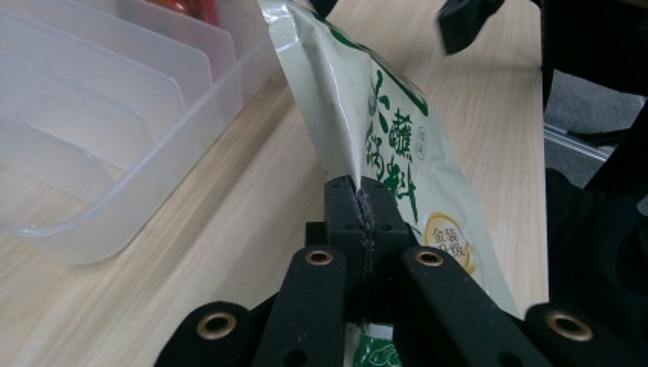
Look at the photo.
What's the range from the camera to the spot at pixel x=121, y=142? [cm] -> 17.8
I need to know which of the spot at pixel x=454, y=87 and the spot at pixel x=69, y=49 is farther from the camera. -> spot at pixel x=454, y=87
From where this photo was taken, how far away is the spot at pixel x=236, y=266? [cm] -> 17.8
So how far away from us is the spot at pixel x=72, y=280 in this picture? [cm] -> 16.3
